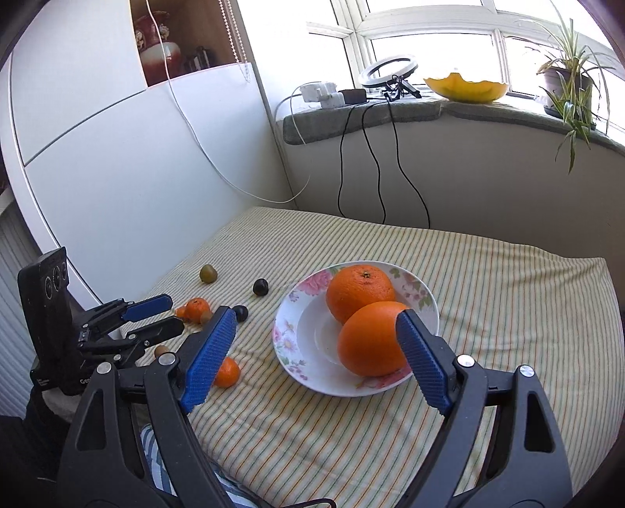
**Question:** For the log: distance between the spot at x=215, y=138 and the plate at x=312, y=375? Reply in plain English.
**Answer:** Looks like 0.54 m.

**Question:** Tell me which of the spot at x=445, y=354 and the spot at x=215, y=138 is more distant from the lens. Reply in plain English.
**Answer:** the spot at x=215, y=138

**Question:** For the spot at x=372, y=209 and the plate at x=312, y=375, whose distance to the camera is larger? Reply in plain English.
**Answer:** The spot at x=372, y=209, it's more distant.

**Question:** How far would I have to move to get from the spot at x=191, y=76 to the spot at x=445, y=354 in a straight line? Reply in plain English.
**Answer:** About 0.64 m.

**Question:** From the camera, how far is the spot at x=269, y=211? Reply in plain English.
**Answer:** Roughly 0.57 m.

**Question:** Along the viewing direction, how far away is the spot at x=470, y=206? Reply in plain English.
**Answer:** 0.44 m or so.

**Question:** distance from camera to the spot at x=211, y=143? Reply in plain English.
**Answer:** The depth is 0.50 m.

